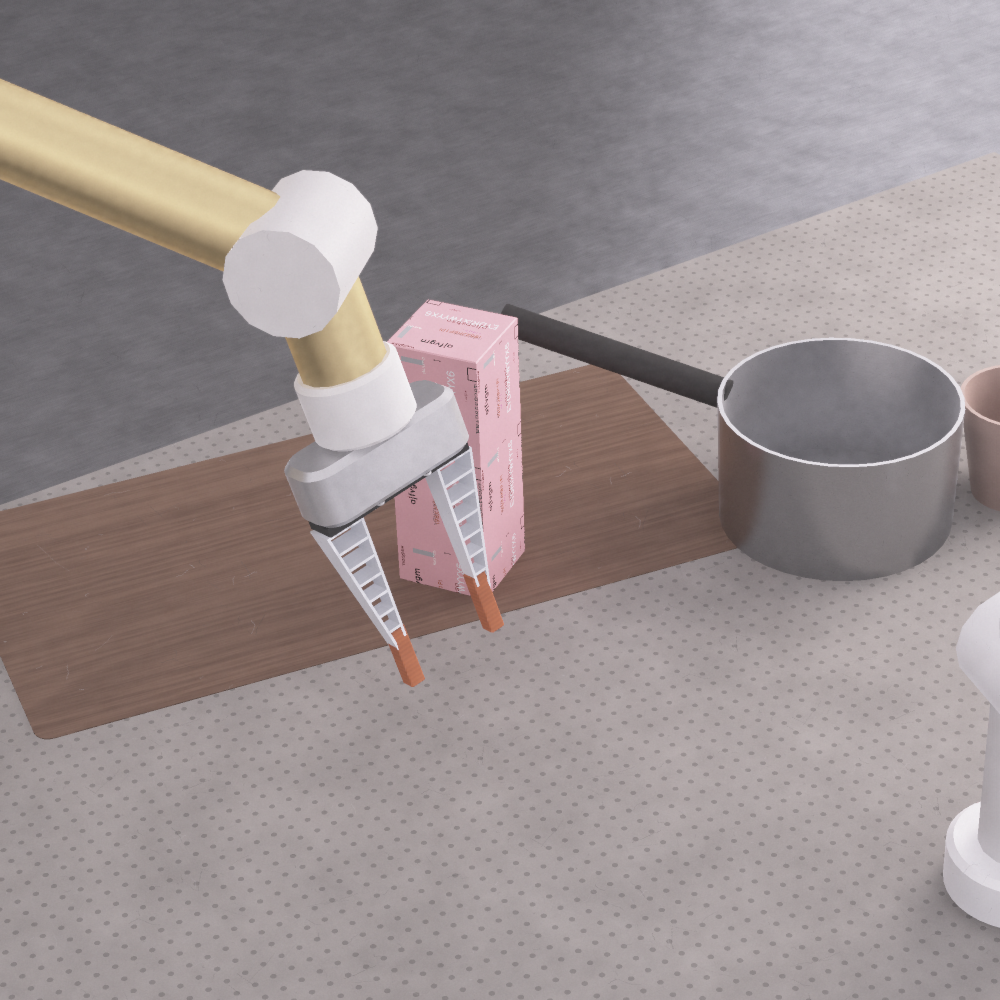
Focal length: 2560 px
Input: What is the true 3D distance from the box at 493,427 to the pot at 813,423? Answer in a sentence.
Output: I get 0.30 m.
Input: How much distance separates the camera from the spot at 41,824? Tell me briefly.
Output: Maybe 1.57 m.
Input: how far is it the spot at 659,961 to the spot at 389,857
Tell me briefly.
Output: 0.18 m
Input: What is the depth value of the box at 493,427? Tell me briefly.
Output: About 1.69 m from the camera.
